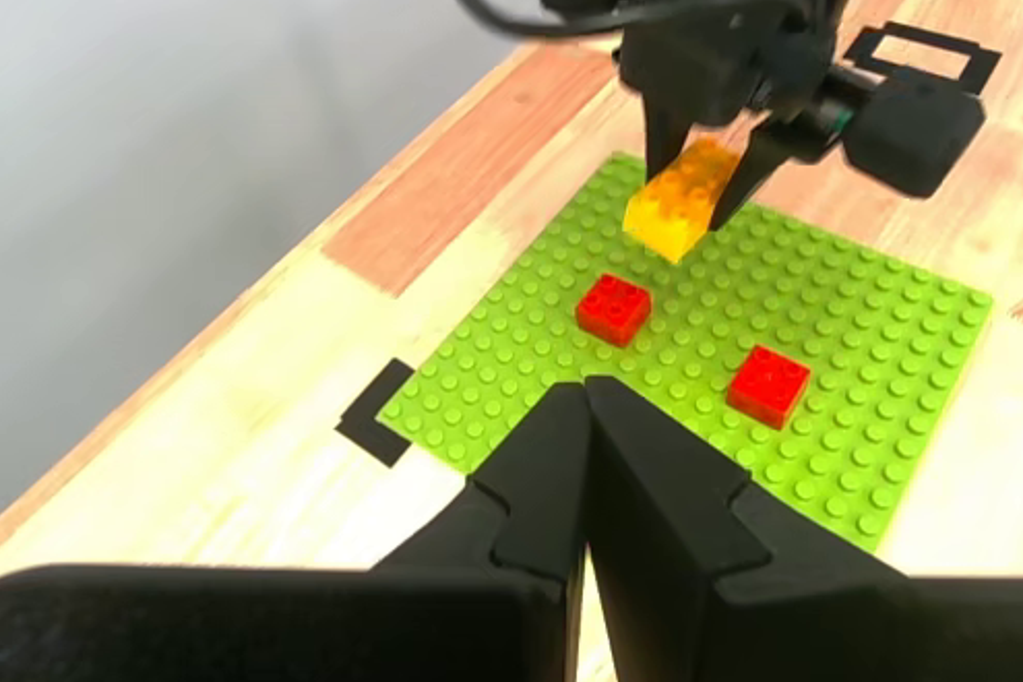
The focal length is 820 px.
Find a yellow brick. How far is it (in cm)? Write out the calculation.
Location: (670, 211)
Edges: (656, 177), (712, 215)
Size in the image = √((712 − 656)² + (215 − 177)²) = 68 px
Real size ≈ 3.2 cm
Depth = focal length × real size / size in the image = 820 × 3.2 / 68 = 38.6 cm
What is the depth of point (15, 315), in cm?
98.6
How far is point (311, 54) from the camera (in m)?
1.194
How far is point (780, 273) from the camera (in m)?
0.494
